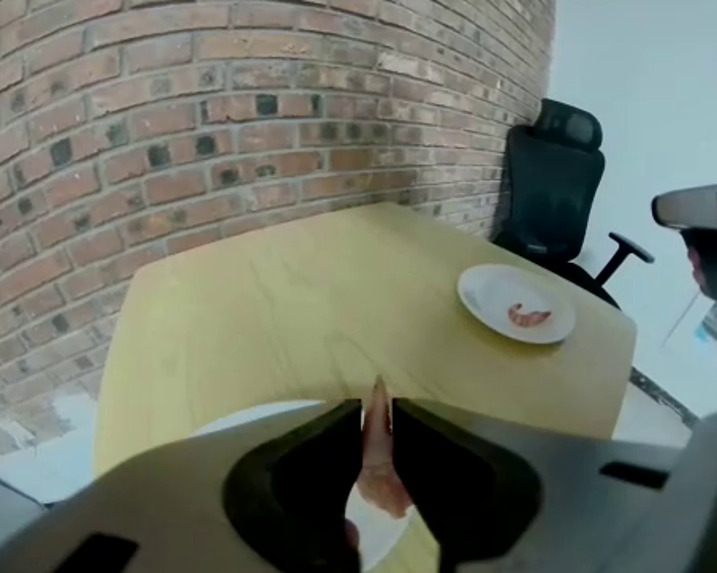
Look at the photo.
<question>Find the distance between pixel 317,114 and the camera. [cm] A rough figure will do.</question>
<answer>I'd estimate 43 cm.</answer>
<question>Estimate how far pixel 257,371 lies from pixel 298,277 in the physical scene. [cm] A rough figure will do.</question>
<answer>About 16 cm apart.</answer>
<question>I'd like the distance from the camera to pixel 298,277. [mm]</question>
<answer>Depth: 335 mm.</answer>
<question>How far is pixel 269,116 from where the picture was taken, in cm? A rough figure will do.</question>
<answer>Its depth is about 39 cm.</answer>
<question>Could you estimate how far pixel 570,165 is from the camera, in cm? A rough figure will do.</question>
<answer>It's 76 cm away.</answer>
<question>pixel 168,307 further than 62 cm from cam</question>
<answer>No</answer>
